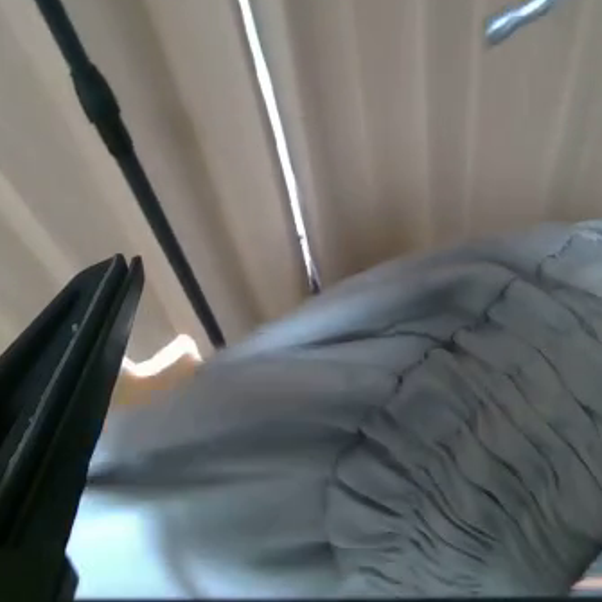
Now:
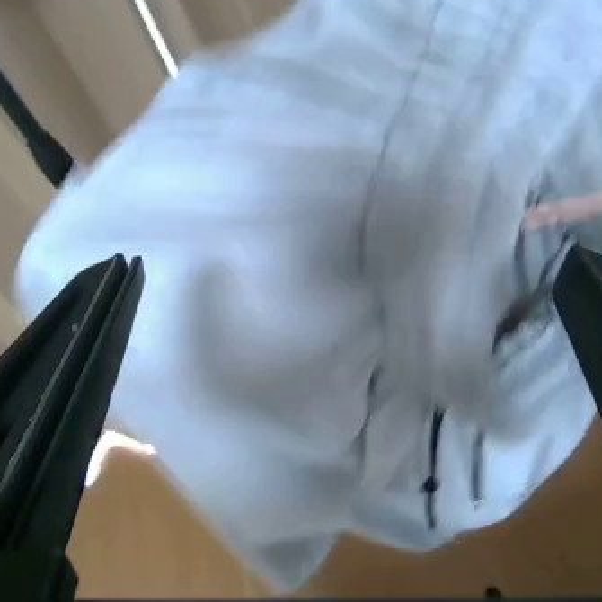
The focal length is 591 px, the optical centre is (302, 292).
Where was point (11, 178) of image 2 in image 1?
[49, 84]
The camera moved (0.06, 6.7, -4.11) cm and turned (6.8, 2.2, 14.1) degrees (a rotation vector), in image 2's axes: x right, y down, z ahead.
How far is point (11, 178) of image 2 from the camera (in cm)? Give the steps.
Match in image 1: (49, 84)
Lens distortion: small
Without the rotation = (49, 84) rotated by (-6.8, -2.2, -14.1) degrees = (-5, 225)
Parallax in y = 225 - 178 = 47 px
Pixels from centre = 225 - 292 = -67 px
Depth = (focal length * move down - pixels from centre * move ahead) / parallax = (591 * 6.7 - (-67) * (-4.11)) / 47 = (3959.7 - 275.37) / 47 = 3684.33 / 47 = 78.4 cm
